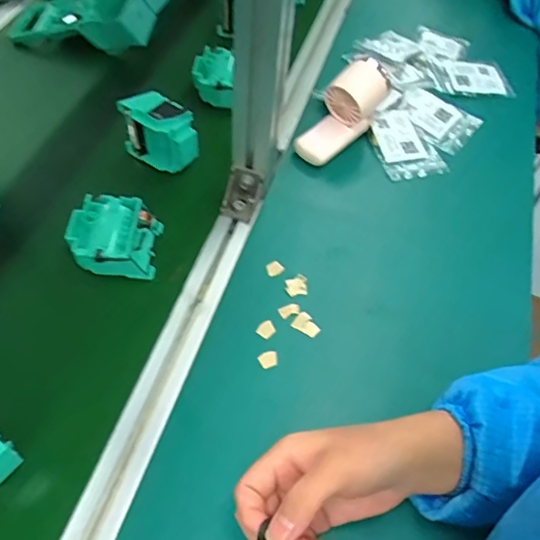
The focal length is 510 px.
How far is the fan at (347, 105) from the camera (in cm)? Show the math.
Edges: (374, 59), (311, 165)
Physical size ~ 14.3 cm
Size in pixels = sqrt((374 - 311)**2 + (165 - 59)**2) = 123 px
Distance = focal length * physical size / size in pixels = 510 * 14.3 / 123 = 59.3 cm
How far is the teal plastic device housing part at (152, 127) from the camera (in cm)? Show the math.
Edges: (157, 92), (157, 170)
Physical size ~ 8.6 cm
Size in pixels = 170 - 92 = 78 px
Distance = focal length * physical size / size in pixels = 510 * 8.6 / 78 = 56.2 cm
